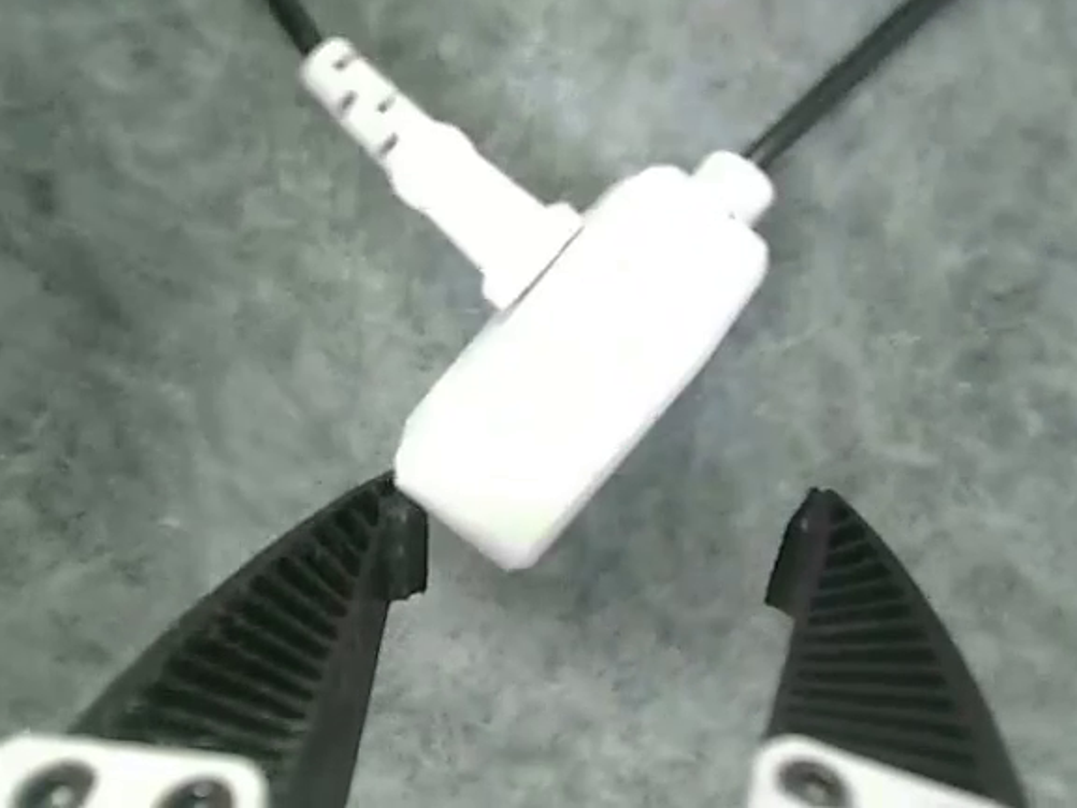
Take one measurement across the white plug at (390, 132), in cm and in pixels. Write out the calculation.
Physical size ≈ 3.9 cm
Edges: (304, 56), (544, 267)
Size in pixels = sqrt((544 - 304)^2 + (267 - 56)^2) = 320 px
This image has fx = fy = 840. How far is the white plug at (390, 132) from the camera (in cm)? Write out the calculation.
Depth = focal length * physical size / size in pixels = 840 * 3.9 / 320 = 10.2 cm
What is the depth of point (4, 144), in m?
0.119
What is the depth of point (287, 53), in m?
0.117
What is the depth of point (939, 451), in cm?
12.7
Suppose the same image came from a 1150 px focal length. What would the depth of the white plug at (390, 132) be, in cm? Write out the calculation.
Depth = focal length * physical size / size in pixels = 1150 * 3.9 / 320 = 14.0 cm
